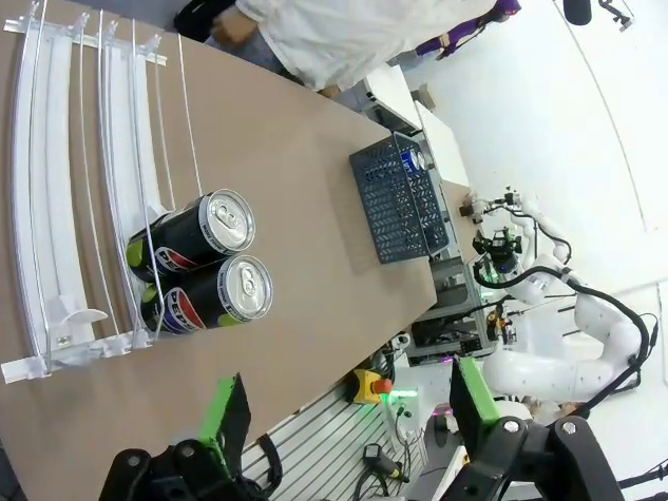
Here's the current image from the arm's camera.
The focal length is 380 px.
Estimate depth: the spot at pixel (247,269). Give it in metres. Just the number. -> 0.31
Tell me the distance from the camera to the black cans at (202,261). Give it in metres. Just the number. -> 0.31
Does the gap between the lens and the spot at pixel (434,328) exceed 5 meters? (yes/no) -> no
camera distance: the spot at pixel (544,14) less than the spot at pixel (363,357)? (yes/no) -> no
